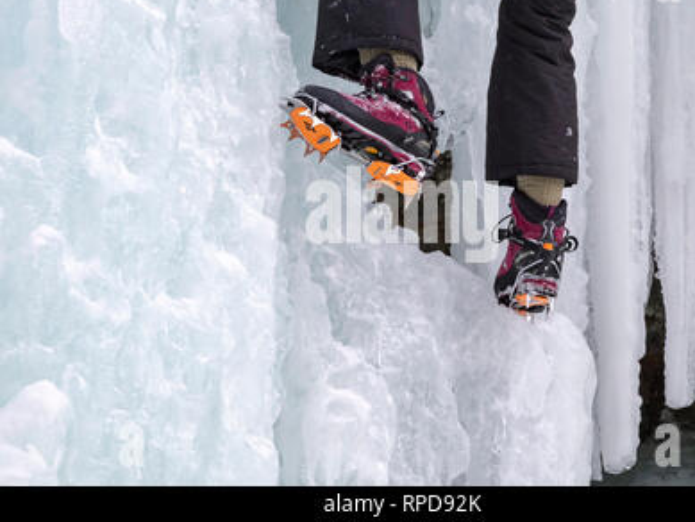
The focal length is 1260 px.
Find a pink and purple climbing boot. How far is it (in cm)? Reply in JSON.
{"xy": [374, 120], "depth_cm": 228.0}
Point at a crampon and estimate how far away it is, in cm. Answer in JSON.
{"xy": [354, 147], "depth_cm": 231.5}
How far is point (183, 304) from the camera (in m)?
2.267
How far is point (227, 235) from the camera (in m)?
2.361
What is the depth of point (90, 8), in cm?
222.8
